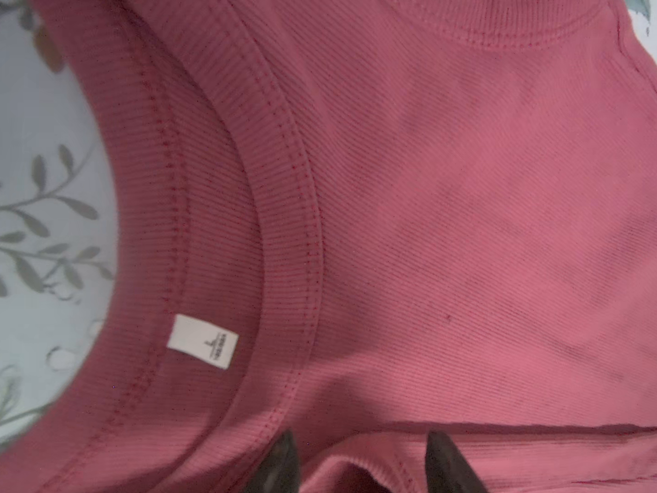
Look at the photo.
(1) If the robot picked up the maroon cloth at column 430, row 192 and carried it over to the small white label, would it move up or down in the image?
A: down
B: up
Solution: A
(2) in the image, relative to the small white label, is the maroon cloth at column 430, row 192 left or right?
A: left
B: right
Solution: B
